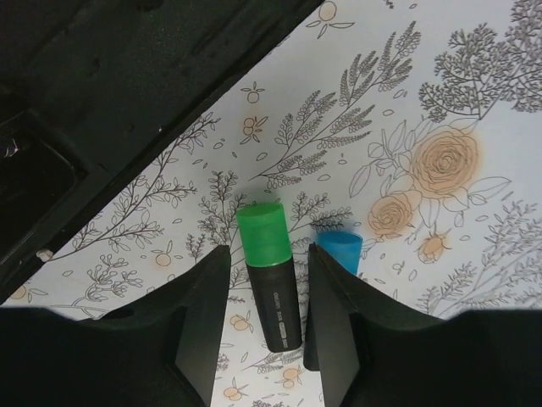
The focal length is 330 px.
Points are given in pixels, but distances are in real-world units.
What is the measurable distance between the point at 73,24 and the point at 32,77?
33 mm

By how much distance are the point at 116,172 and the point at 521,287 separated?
0.889 feet

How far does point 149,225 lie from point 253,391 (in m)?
0.153

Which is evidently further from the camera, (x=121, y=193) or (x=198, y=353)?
(x=121, y=193)

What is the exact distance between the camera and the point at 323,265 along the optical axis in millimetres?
112

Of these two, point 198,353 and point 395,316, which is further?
point 198,353

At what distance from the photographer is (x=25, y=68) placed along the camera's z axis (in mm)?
156

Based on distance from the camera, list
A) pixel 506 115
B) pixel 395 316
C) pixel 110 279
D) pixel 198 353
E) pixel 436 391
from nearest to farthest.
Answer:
pixel 436 391 → pixel 395 316 → pixel 198 353 → pixel 506 115 → pixel 110 279

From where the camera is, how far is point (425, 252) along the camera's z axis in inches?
8.29

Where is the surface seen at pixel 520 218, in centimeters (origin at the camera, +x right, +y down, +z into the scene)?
(15.5, 0.7, 20.5)

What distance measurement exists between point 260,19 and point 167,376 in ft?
0.491

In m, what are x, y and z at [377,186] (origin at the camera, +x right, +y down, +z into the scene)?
(0.061, -0.012, 0.190)

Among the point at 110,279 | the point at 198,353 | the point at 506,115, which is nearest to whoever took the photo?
the point at 198,353

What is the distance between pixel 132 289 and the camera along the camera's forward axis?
8.16 inches

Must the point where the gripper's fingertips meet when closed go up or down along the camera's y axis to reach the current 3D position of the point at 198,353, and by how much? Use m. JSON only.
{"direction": "down", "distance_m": 0.020}

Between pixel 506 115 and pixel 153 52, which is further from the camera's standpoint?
pixel 506 115

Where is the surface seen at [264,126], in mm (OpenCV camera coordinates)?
(-3, -42, 173)

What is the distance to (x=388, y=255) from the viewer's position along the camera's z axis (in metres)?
0.209

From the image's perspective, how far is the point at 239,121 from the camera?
171 millimetres

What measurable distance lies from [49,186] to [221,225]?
0.309 ft

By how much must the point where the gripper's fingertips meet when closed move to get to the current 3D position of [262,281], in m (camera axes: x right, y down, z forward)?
(-0.003, 0.024, 0.042)

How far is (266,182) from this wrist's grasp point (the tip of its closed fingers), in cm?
4.9

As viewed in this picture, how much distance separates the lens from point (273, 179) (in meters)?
0.184

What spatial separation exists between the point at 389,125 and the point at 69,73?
163 millimetres

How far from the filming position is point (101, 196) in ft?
0.602

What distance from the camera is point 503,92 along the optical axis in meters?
0.173

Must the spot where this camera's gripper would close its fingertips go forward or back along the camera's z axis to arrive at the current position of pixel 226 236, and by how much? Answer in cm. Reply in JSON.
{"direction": "forward", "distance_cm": 4.7}
